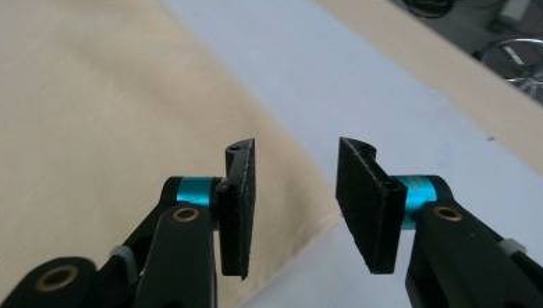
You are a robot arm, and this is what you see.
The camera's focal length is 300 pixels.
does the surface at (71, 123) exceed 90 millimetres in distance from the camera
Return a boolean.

true

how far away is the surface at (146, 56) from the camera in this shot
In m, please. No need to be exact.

0.23 metres

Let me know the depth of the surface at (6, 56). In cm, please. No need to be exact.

23 centimetres

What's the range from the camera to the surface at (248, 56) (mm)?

235 millimetres

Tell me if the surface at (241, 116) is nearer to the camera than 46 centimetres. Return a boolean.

true

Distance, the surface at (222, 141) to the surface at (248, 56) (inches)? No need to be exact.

3 inches

